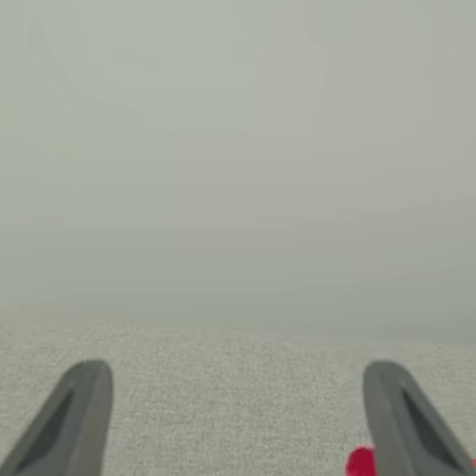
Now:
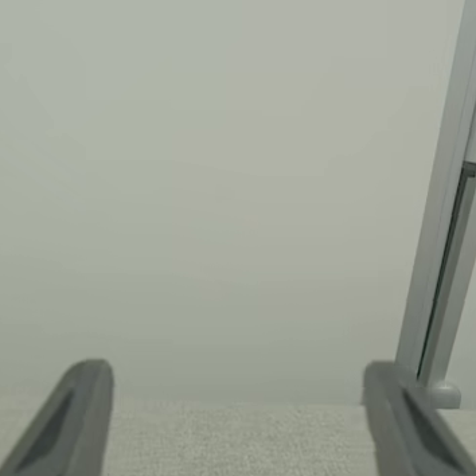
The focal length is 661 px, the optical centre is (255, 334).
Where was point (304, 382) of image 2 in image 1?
[422, 329]
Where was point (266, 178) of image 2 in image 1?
[396, 118]
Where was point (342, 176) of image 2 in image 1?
[474, 117]
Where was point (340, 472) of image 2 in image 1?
out of view
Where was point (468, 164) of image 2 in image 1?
out of view
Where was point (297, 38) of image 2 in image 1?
out of view
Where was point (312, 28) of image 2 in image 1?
out of view
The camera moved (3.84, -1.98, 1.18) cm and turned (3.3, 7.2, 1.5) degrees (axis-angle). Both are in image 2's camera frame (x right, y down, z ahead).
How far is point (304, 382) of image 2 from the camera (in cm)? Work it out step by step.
Same point in image 1: (422, 329)
Lens distortion: small
Without the rotation = (422, 329) rotated by (-3.3, -7.2, -1.5) degrees = (336, 364)
Shift in x = 336 − 304 = 32 px
Pixels from centre = 336 − 255 = 81 px
Depth = (focal length × move right − pixels from centre × move ahead) ÷ shift = (661 × 3.84 − 81 × 1.18) ÷ 32 = (2538.24 − 95.58) ÷ 32 = 2442.66 ÷ 32 = 76.3 cm
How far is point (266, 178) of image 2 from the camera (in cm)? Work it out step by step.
Same point in image 1: (396, 118)
Lens distortion: small
Without the rotation = (396, 118) rotated by (-3.3, -7.2, -1.5) degrees = (304, 160)
Shift in x = 304 − 266 = 38 px
Pixels from centre = 304 − 255 = 49 px
Depth = (focal length × move right − pixels from centre × move ahead) ÷ shift = (661 × 3.84 − 49 × 1.18) ÷ 38 = (2538.24 − 57.82) ÷ 38 = 2480.42 ÷ 38 = 65.3 cm
